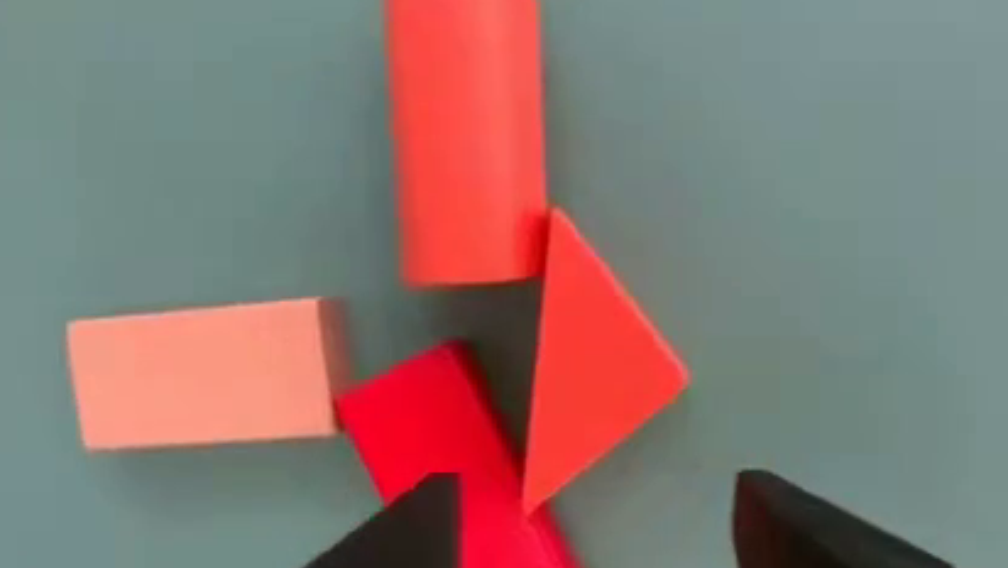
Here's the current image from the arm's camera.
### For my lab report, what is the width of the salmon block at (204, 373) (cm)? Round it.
About 3 centimetres across.

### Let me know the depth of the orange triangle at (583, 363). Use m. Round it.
About 0.15 metres from the camera.

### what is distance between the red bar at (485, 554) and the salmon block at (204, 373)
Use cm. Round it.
approx 8 centimetres

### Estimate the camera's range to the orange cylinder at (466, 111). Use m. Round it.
Close to 0.15 metres.

